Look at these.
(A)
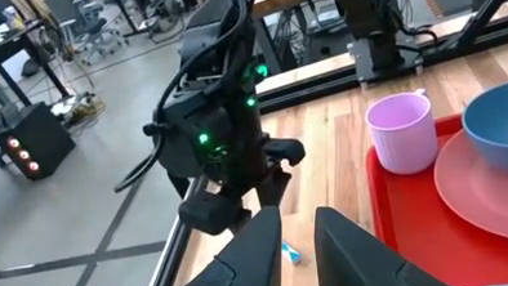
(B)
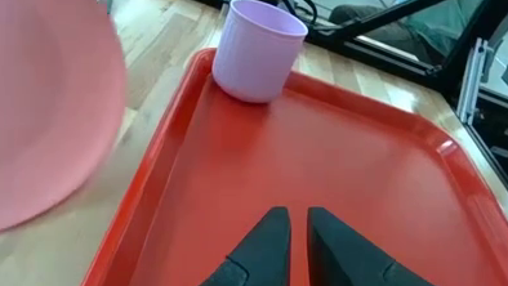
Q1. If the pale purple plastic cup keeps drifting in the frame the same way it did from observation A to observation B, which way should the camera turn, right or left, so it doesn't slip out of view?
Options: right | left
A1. left

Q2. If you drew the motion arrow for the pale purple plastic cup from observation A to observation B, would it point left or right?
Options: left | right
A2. left

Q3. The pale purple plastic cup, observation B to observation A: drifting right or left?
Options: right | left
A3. right

